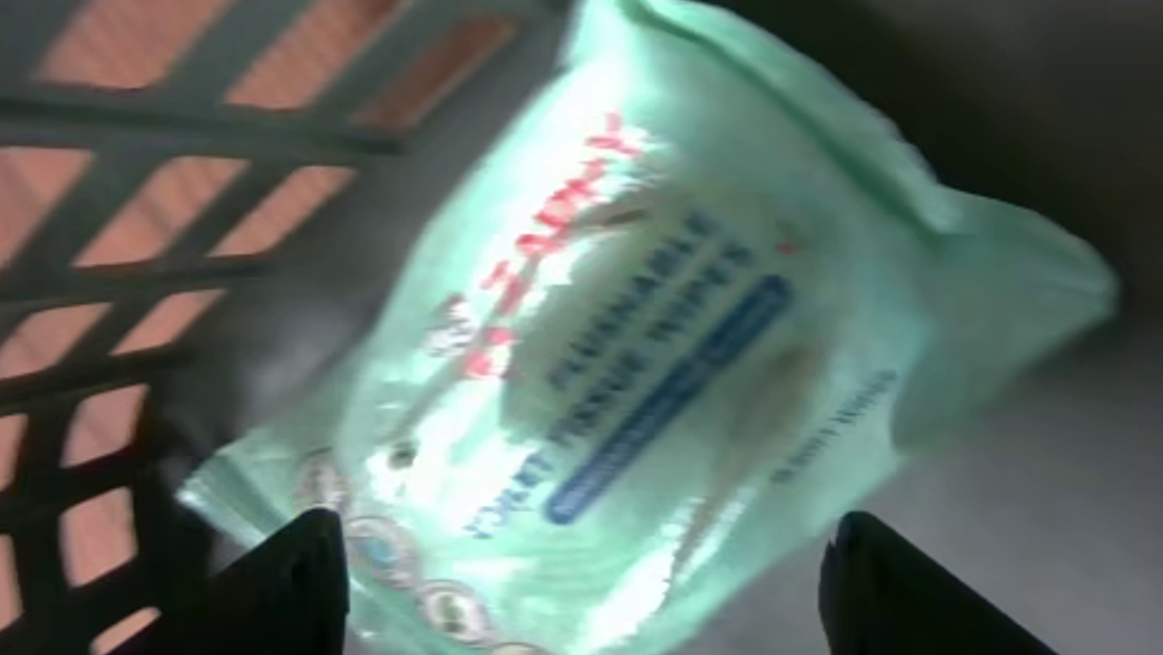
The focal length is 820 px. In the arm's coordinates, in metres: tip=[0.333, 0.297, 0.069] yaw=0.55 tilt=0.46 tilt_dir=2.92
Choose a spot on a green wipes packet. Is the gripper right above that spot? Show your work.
Green wipes packet: at (711, 311)
Going straight down, the gripper lands at: (626, 482)
Offset right in the picture: about 0.011 m
Offset up in the picture: about 0.026 m
Picture right, in the arm's axes = (cos(yaw), sin(yaw)) = (cos(0.55), sin(0.55)) = (0.853, 0.523)
Picture up, in the arm's axes = (-sin(yaw), cos(yaw)) = (-0.523, 0.853)
Move = offset right * picture right + offset up * picture up = 0.011 * (0.853, 0.523) + 0.026 * (-0.523, 0.853) = (-0.004, 0.028) m
Goal = tip + move = (0.333, 0.297) + (-0.004, 0.028) = (0.329, 0.325) m
Length of the move = sqrt((-0.004)^2 + 0.028^2) = 0.028 m
Lined up (within 0.02 m)? 0.028 >= 0.02, so no
